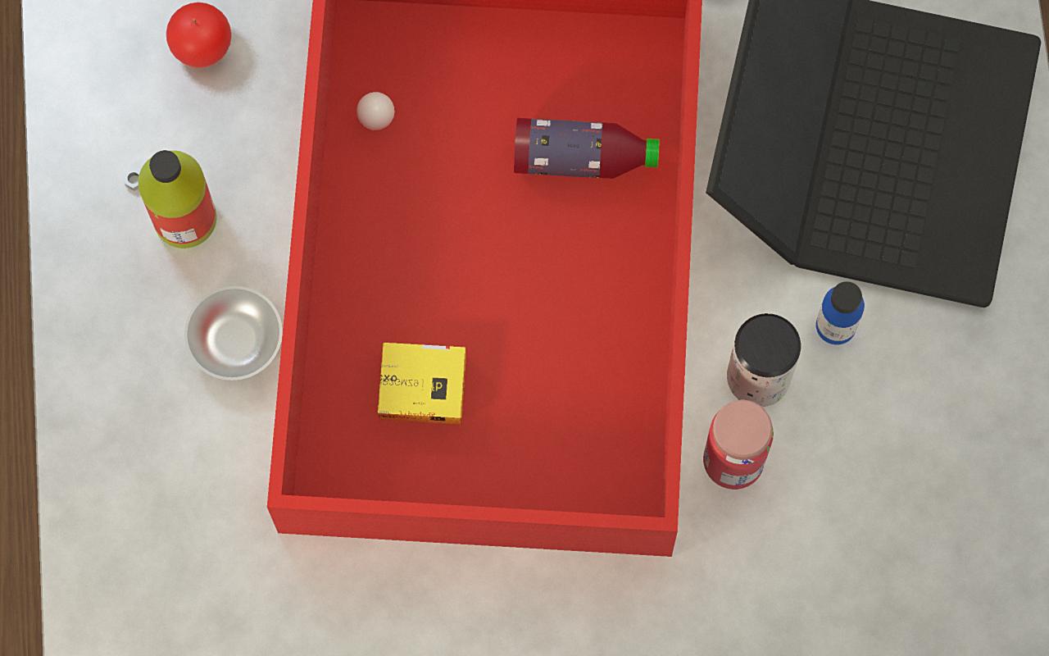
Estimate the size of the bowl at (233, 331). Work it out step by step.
Actual size ≈ 9.9 cm
Endpoints: (199, 366), (267, 298)
Apparent size = √((267 − 199)² + (366 − 298)²) = 96 px
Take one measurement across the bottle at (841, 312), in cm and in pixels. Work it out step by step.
Actual size ≈ 4.1 cm
Endpoints: (821, 305), (860, 320)
Apparent size = √((860 − 821)² + (320 − 305)²) = 42 px
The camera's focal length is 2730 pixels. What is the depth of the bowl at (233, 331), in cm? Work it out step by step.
Depth = focal length × actual size / apparent size = 2730 × 9.9 / 96 = 281.5 cm
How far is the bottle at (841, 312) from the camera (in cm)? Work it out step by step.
Depth = focal length × actual size / apparent size = 2730 × 4.1 / 42 = 266.5 cm
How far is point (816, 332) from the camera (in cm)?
282.8
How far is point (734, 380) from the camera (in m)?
2.762
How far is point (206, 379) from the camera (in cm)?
281.7
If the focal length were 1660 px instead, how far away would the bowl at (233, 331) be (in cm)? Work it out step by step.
Depth = focal length × actual size / apparent size = 1660 × 9.9 / 96 = 171.2 cm
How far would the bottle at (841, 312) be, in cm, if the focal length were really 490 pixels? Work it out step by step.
Depth = focal length × actual size / apparent size = 490 × 4.1 / 42 = 47.8 cm
